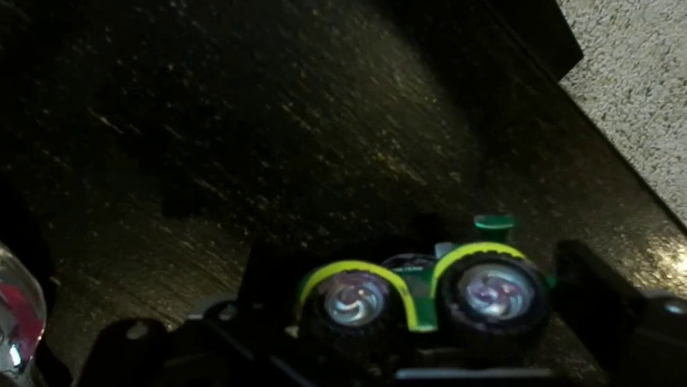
The estimated depth of the dark table at (261, 111) from the camera is 16.6 cm.
Relative to point (153, 14), point (439, 116) is further back by 2.9 cm.
Measured point to point, point (272, 111) and the dark table at (261, 111) are 0.3 cm apart.
The direct distance between point (153, 14) and point (94, 335) works out to 10.6 cm.
The camera is separated from point (335, 286) by 14.6 cm.
Point (237, 74) has a depth from the camera of 16.2 cm.
Seen from the camera, point (272, 111) lies at a depth of 16.7 cm.
distance from point (439, 116) to point (237, 74) is roughly 7.1 cm
